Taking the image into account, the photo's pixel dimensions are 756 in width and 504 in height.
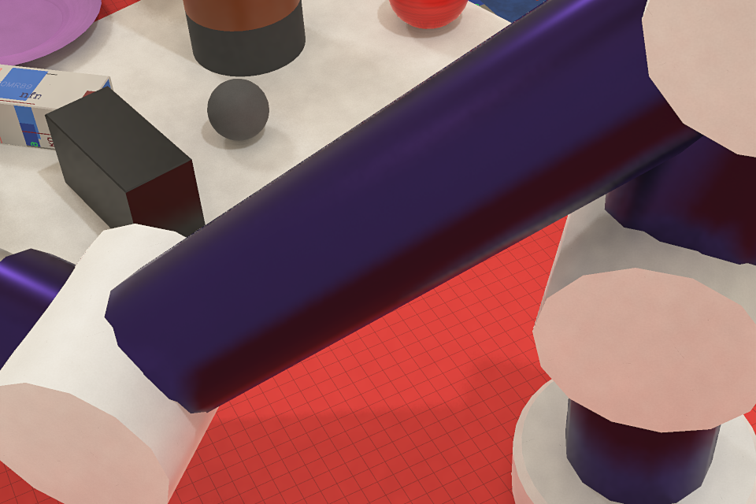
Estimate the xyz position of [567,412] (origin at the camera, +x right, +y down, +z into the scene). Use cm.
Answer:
(9.2, 7.8, 57.1)

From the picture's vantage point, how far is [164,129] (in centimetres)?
83.6

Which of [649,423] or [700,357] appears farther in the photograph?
[649,423]

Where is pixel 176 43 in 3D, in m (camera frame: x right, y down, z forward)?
(-0.157, -0.163, 0.916)

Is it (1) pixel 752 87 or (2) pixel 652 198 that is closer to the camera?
(1) pixel 752 87

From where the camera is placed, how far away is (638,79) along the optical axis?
0.378 meters

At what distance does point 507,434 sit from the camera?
627 mm

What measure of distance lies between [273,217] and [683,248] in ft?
0.510

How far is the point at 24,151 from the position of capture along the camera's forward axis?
826 mm

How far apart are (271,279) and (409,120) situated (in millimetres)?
85

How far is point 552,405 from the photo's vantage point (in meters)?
0.595

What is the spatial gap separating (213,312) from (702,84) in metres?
0.211

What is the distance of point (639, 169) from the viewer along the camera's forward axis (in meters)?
0.410

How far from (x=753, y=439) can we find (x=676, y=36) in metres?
0.283

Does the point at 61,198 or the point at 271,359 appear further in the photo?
the point at 61,198

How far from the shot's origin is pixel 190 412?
1.669 feet

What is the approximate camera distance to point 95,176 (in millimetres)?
732

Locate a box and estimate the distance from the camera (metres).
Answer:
(124,164), 0.715 metres
